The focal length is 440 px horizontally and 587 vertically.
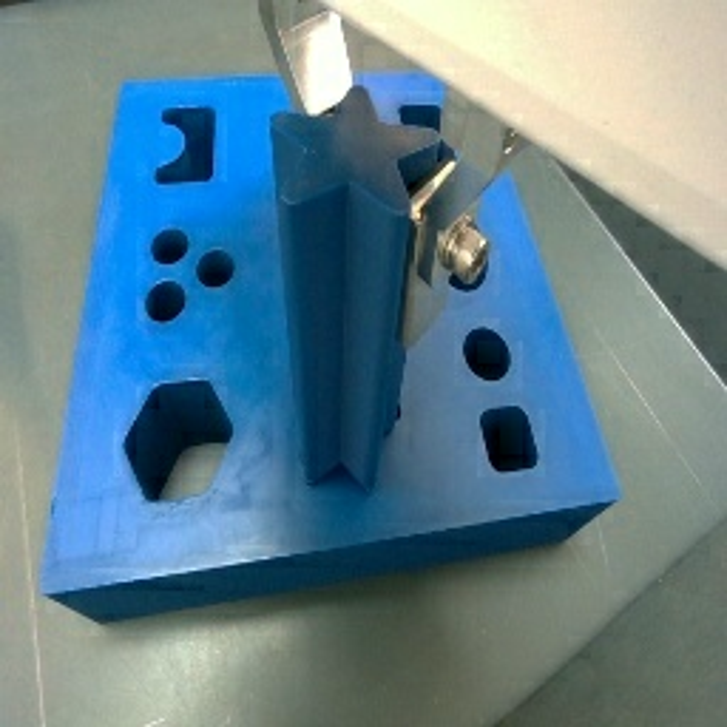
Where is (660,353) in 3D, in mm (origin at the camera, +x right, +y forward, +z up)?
(194, 279, 5)

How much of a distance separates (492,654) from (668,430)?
0.150m

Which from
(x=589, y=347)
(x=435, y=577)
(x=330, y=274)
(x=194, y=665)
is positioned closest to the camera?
(x=330, y=274)

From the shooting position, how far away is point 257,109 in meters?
0.269

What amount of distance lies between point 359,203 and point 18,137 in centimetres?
33.6

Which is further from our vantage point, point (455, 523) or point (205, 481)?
point (205, 481)

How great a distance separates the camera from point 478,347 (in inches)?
8.74

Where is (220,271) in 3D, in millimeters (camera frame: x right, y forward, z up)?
(-70, 230, 36)

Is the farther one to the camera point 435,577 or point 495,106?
point 435,577

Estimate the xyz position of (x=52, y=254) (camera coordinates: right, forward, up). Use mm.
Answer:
(-191, 276, 52)

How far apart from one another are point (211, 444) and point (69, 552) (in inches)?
3.12

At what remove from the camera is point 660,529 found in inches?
9.13

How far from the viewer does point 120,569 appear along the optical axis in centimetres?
16.0

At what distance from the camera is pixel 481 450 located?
189 millimetres

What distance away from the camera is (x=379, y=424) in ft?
0.484

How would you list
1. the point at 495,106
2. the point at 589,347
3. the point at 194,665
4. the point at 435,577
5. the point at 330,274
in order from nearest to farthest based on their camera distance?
1. the point at 495,106
2. the point at 330,274
3. the point at 194,665
4. the point at 435,577
5. the point at 589,347

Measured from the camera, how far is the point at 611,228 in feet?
1.045

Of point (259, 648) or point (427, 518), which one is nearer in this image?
point (427, 518)

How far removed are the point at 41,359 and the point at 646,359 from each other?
1.182ft

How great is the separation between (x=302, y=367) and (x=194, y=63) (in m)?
0.320

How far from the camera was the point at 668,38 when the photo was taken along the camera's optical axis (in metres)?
0.057

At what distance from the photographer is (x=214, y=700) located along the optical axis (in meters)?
0.188

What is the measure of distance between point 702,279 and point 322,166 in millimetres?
283
